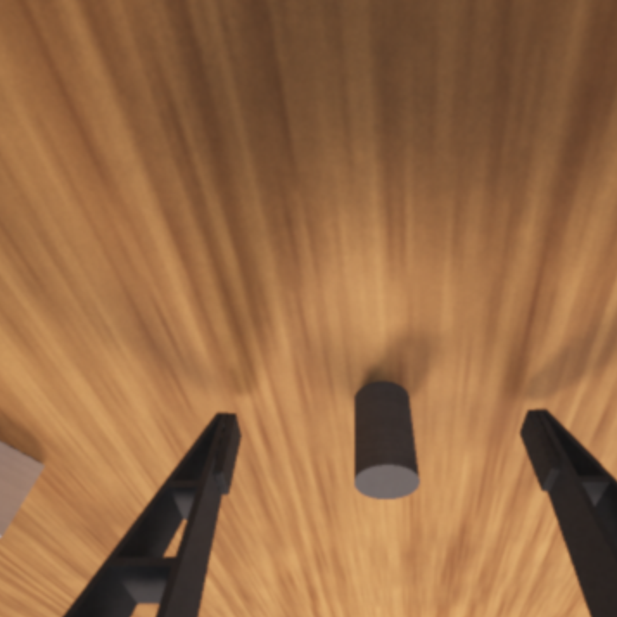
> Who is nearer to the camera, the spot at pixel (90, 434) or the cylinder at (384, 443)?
cylinder at (384, 443)
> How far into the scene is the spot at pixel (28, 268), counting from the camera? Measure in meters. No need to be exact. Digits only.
0.11
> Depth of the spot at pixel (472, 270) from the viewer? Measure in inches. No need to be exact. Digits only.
4
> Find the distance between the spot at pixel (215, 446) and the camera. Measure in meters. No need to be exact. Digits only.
0.12
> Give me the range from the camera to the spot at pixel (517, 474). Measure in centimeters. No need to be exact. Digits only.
15
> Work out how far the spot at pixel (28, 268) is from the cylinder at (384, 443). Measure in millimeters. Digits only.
98
